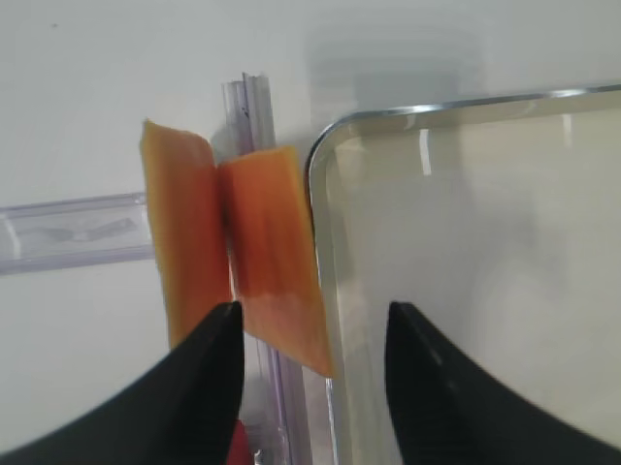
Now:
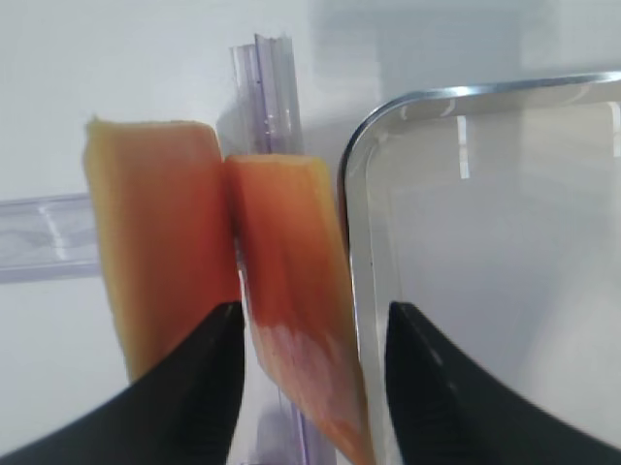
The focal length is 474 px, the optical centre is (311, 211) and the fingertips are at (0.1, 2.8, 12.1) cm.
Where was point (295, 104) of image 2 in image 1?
[271, 124]
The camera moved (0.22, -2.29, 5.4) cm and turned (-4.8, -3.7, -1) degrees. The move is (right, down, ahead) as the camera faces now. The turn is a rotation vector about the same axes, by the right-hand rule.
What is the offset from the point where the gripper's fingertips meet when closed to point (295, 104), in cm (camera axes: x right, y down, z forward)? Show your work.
In image 1: (271, 124)
Lens distortion: small
Corrected for the turn = (271, 124) rotated by (4.8, 3.7, 1) degrees = (303, 82)
Parallax in y = 82 - 104 = -22 px
Pixels from centre = 82 - 211 = -129 px
Depth = (focal length × move down - pixels from centre × move ahead) / parallax = (474 × (-2.29) - (-129) × 5.4) / (-22) = (-1085.46 - (-696.6)) / (-22) = -388.86 / (-22) = 17.7 cm
Right of the camera = (x - centre x) × depth / focal length = (295 - 311) × 17.7 / 474 = -0.6 cm
Down from the camera = (y - centre y) × depth / focal length = (104 - 211) × 17.7 / 474 = -4.0 cm
From the fingertips = (right, down, depth) - fingertips = (-0.6, -4.0, 17.7) - (0.1, 2.8, 12.1) = (-0.7, -6.8, 5.6) cm
If I closed now, would that point be between the fingertips? no
